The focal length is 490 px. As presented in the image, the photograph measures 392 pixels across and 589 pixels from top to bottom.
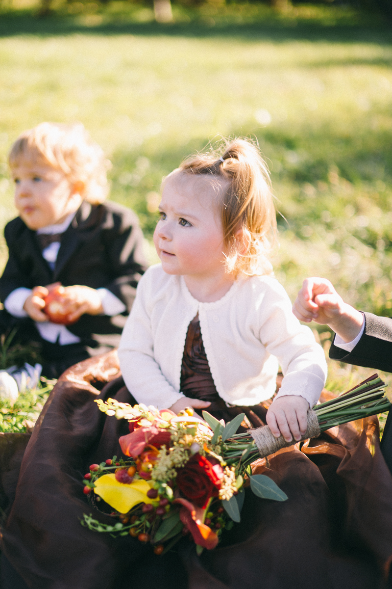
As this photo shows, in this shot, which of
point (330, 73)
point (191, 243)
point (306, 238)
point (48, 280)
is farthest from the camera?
point (330, 73)

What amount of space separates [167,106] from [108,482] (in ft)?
22.5

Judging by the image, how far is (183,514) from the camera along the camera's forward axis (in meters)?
1.45

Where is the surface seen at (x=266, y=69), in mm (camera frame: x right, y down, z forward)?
(1467, -4678, 10234)

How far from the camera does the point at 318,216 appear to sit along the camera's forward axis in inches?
174

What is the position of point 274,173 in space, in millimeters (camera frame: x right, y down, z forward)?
(825, -1275, 5176)

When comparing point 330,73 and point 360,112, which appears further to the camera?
point 330,73

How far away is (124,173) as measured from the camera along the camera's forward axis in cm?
498

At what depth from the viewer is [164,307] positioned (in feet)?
6.92

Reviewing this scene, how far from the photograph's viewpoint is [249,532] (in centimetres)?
158

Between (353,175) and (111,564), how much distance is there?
449 centimetres

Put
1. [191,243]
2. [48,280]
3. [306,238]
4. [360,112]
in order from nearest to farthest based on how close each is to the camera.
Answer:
[191,243] < [48,280] < [306,238] < [360,112]

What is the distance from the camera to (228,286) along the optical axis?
80.1 inches

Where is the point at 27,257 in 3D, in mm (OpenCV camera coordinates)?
(-955, -207, 2783)

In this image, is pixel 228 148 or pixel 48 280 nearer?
pixel 228 148

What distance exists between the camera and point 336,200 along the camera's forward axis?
4.63 m

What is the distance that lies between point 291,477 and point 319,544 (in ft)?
0.74

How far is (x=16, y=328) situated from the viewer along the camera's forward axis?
2.86 meters

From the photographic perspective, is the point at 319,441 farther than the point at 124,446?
Yes

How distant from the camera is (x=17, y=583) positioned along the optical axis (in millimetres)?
1571

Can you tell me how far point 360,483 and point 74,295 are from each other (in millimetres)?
1662

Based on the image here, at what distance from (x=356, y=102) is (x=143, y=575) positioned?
7.86m

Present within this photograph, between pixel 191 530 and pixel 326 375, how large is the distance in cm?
74
